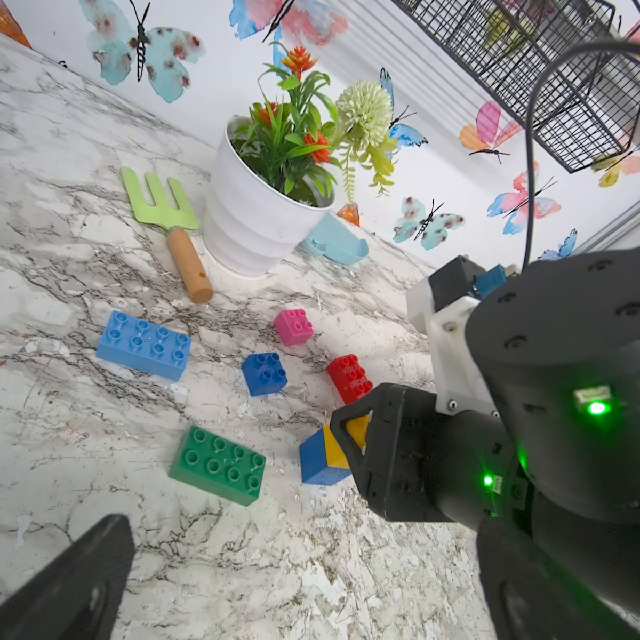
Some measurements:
Input: Is the light-blue studded plastic brick near (142, 345) inside 10 centimeters of the manipulator's finger tips? Return JSON.
Output: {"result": false}
Input: Relative to my gripper, is the green brick near (216, 465) on the left or the right? Return JSON.
Output: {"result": "left"}
Input: How much reach is still needed along the approach axis to get level with the green brick near (216, 465) in centimetres? Return JSON.
Output: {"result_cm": 12.3}
